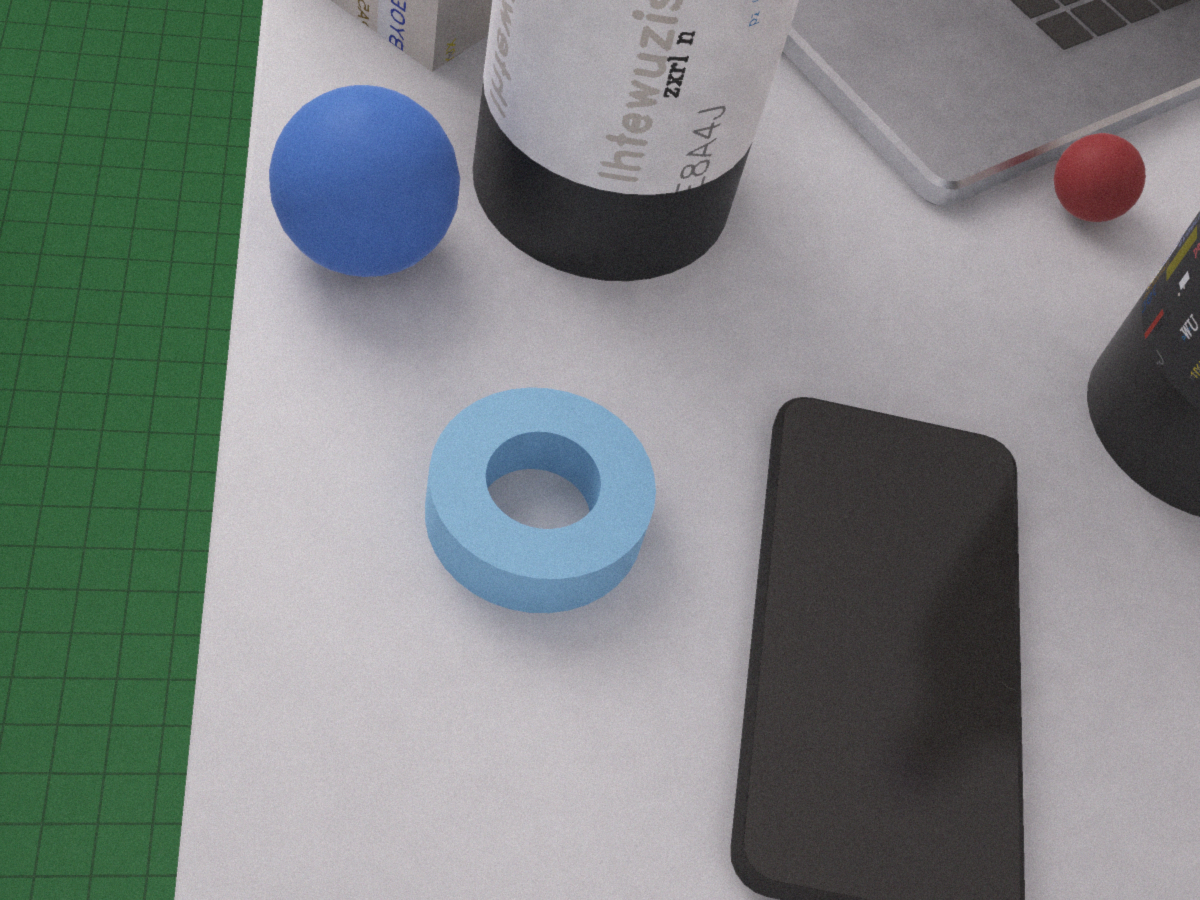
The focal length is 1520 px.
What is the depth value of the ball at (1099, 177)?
0.515 meters
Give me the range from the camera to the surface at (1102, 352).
0.497 meters
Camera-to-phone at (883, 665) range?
0.412 meters
